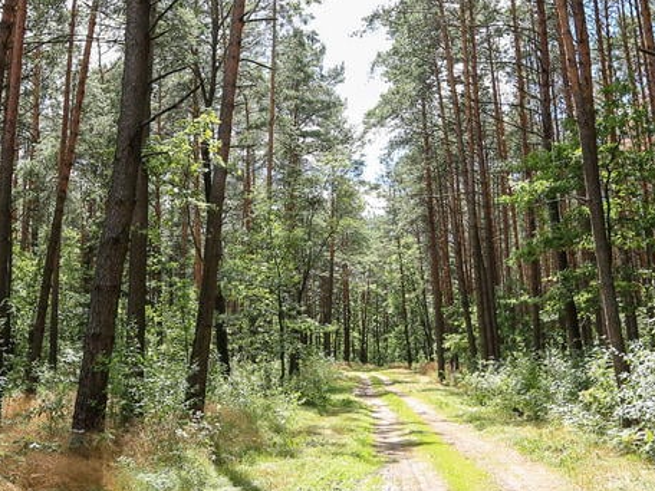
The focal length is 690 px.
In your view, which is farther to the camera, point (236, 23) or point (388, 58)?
point (388, 58)

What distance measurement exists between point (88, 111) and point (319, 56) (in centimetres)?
1171

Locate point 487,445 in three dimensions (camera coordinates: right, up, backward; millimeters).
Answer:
(2805, -3492, -13000)

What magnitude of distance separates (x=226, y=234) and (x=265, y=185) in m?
4.31

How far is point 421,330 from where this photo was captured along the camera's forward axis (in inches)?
2416

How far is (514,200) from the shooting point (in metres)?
14.3

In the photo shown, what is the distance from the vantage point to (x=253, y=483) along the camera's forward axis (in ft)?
29.8

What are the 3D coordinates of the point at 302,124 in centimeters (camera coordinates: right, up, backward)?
(-112, 514, -2818)

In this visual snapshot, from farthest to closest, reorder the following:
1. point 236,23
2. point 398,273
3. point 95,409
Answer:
1. point 398,273
2. point 236,23
3. point 95,409

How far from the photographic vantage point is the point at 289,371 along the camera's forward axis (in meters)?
27.0

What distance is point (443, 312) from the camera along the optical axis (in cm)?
3710

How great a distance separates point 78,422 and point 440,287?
91.4 feet

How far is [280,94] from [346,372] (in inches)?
727

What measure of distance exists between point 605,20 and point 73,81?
17.3 metres

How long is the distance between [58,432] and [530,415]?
10.5 m

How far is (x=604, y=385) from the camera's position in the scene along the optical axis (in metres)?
13.2

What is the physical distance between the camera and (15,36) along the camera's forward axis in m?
12.9

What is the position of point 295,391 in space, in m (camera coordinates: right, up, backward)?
(-1.02, -4.11, -20.59)

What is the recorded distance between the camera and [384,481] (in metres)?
9.65

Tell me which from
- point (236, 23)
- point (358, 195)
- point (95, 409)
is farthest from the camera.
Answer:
point (358, 195)

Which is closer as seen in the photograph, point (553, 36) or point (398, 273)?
point (553, 36)

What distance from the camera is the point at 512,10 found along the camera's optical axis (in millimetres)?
21545

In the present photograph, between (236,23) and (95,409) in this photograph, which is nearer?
(95,409)
